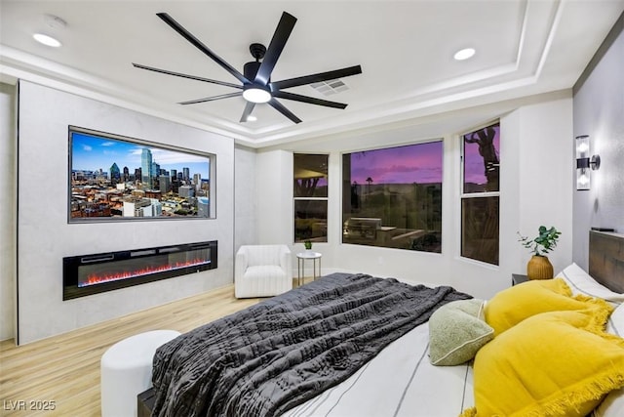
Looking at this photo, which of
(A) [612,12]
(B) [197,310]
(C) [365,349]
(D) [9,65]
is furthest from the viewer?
(B) [197,310]

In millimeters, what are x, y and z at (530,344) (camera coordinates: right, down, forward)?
(791, 490, 1002)

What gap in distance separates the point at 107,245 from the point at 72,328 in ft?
3.15

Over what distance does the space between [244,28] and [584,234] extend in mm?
3493

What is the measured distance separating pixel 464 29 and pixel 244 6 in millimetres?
1773

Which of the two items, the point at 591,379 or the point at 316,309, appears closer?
the point at 591,379

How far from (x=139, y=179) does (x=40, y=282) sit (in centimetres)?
157

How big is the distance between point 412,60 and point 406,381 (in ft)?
9.09

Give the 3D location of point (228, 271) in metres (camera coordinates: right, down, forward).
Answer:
(-1.47, 1.10, 4.90)

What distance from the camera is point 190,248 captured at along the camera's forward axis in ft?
14.2

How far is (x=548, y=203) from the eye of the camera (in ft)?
9.84

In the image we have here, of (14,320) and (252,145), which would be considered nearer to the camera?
(14,320)

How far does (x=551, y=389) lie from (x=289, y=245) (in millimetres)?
4803

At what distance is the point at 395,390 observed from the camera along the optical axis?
1.14 m

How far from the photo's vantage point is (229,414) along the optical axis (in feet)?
3.68

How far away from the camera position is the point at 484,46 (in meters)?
2.50

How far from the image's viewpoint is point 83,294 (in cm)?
322

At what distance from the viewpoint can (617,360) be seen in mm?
806

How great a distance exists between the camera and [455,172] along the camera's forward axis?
4352mm

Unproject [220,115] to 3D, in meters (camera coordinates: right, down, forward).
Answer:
(-1.45, -1.47, 4.41)

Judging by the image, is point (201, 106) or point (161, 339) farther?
point (201, 106)

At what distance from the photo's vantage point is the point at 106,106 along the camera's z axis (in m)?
3.43

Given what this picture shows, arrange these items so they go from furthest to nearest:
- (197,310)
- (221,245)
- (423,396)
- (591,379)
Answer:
(221,245) > (197,310) > (423,396) > (591,379)
